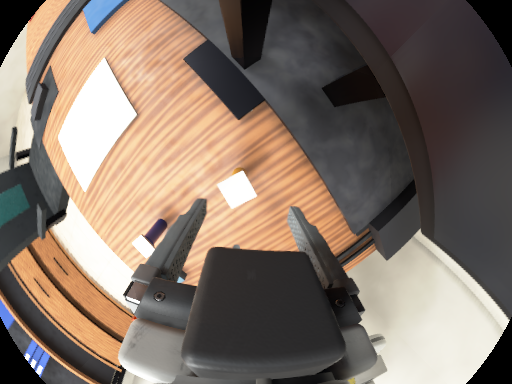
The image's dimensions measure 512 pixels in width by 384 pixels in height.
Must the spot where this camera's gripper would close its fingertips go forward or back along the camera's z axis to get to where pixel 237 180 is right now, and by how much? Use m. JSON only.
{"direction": "forward", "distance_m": 0.025}

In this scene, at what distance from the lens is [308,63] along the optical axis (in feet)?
0.65

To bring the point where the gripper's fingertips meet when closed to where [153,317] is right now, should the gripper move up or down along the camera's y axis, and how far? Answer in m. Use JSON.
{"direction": "down", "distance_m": 0.022}

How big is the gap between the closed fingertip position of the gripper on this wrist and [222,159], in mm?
123

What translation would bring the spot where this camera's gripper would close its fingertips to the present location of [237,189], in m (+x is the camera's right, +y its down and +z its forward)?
(-0.013, -0.021, 0.028)

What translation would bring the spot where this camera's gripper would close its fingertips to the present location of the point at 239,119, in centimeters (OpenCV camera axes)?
(-1.6, -12.2, 6.2)

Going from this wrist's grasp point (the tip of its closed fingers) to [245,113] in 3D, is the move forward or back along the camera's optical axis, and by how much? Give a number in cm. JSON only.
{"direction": "forward", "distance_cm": 5.9}

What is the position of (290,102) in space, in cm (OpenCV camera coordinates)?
(5.0, -12.8, 22.0)

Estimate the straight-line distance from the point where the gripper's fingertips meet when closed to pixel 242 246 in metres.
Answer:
0.17

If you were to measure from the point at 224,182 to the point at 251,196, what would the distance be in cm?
3.5

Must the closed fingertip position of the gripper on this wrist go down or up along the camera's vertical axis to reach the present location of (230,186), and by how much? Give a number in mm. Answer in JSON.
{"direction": "up", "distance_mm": 24}

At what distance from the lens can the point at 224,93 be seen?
21.5 centimetres

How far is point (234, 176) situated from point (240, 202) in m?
0.03

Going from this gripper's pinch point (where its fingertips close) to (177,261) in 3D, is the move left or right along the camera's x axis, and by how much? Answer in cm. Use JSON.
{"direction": "left", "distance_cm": 3.6}

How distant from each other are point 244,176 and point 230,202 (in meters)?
0.04

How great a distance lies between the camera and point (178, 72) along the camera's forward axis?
0.21m

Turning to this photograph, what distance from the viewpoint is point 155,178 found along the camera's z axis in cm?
26.3

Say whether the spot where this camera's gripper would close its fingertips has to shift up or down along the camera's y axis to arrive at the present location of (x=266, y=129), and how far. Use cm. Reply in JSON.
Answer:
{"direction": "up", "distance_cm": 11.2}

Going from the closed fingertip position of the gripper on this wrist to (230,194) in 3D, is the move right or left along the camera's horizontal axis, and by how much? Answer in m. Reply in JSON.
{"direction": "left", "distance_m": 0.022}

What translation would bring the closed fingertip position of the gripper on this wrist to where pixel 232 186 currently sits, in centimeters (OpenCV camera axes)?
(-1.9, -2.4, 2.7)
